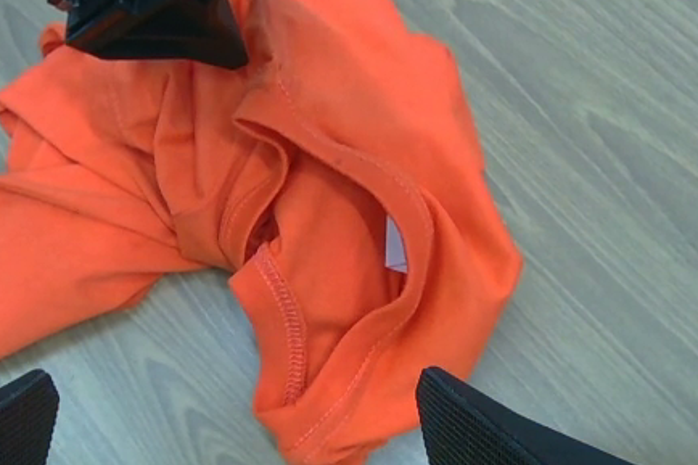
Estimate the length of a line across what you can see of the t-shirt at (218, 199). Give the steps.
Actual size ~ 28.7 cm
Opposite edges: (10, 140), (516, 284)
Size in pixels = sqrt((516 - 10)**2 + (284 - 140)**2) = 526 px
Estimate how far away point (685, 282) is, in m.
0.331
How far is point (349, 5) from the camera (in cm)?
32.7
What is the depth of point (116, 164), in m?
0.351
